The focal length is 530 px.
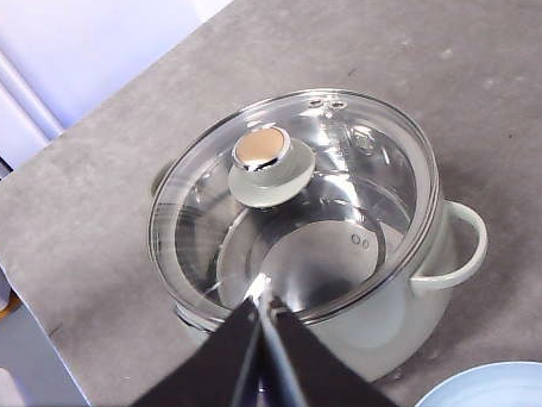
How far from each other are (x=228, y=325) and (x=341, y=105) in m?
0.384

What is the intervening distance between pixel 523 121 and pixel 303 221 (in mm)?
254

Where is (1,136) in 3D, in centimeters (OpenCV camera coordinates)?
(-71.8, -17.9, 142.4)

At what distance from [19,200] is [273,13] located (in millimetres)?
483

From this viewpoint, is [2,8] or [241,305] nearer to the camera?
[241,305]

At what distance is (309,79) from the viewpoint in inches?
28.77

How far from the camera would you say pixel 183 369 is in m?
0.090

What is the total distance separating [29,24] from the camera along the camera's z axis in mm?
1311

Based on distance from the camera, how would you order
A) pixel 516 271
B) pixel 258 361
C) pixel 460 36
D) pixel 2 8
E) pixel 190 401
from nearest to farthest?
1. pixel 190 401
2. pixel 258 361
3. pixel 516 271
4. pixel 460 36
5. pixel 2 8

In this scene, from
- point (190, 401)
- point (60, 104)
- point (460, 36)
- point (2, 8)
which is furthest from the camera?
point (60, 104)

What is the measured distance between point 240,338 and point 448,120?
0.554m

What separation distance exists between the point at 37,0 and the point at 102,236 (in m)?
0.896

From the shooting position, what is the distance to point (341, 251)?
51.6 cm

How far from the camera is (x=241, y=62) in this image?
0.807 metres

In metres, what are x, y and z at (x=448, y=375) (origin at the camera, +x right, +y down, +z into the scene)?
(0.143, 0.138, 0.435)

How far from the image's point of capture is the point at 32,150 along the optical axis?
4.896ft

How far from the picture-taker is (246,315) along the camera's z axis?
0.113m

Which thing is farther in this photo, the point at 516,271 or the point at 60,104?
the point at 60,104

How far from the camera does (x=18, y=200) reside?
0.762m

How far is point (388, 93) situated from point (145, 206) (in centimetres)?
33.3

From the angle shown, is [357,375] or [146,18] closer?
[357,375]

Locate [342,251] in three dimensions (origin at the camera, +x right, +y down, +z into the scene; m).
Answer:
(0.069, 0.046, 0.515)

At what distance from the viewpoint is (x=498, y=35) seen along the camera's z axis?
2.175 feet
